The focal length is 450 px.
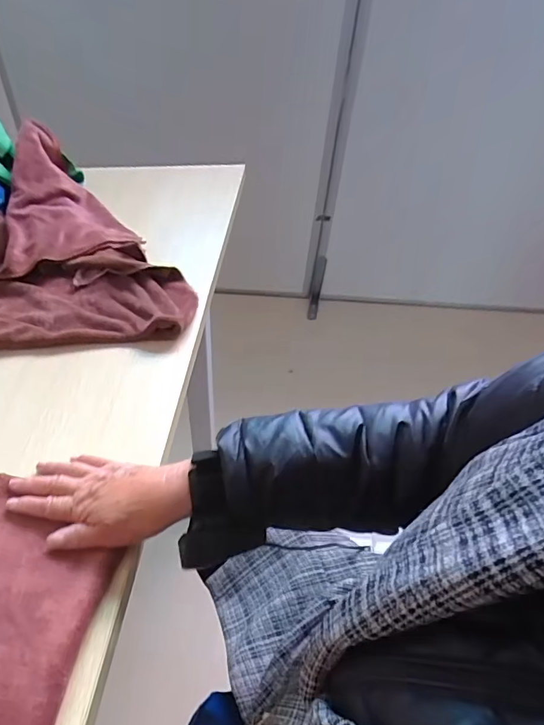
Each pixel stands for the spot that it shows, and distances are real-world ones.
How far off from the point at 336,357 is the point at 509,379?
1855 millimetres

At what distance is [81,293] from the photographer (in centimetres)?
65.6

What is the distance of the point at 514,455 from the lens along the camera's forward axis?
21.0 cm

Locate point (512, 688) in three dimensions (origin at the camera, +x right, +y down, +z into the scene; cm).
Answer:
(7.8, 10.7, 14.1)

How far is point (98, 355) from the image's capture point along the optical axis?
22.05 inches

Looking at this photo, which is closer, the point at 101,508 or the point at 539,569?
the point at 539,569

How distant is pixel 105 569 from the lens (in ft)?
1.032

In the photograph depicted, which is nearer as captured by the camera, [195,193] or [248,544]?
[248,544]

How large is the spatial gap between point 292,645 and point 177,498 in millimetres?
197

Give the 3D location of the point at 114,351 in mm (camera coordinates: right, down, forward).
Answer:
(-202, -7, 563)

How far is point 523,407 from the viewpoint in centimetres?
29.3

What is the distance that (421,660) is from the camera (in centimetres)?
16.0

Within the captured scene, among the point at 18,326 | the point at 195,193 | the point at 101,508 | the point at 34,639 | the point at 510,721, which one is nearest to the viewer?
the point at 510,721

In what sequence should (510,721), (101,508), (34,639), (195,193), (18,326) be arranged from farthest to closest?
(195,193) > (18,326) > (101,508) > (34,639) > (510,721)

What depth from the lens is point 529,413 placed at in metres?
0.289

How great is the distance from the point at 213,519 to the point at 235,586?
234mm

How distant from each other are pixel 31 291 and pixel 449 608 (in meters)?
0.675

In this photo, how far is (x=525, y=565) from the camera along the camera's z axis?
0.469ft

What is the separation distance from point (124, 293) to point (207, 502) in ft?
1.299

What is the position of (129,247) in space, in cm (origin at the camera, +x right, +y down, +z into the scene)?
(-22.0, -15.8, 70.8)

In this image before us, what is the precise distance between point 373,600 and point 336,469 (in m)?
0.164

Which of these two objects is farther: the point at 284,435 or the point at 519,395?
the point at 284,435

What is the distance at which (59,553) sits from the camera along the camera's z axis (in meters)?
0.326
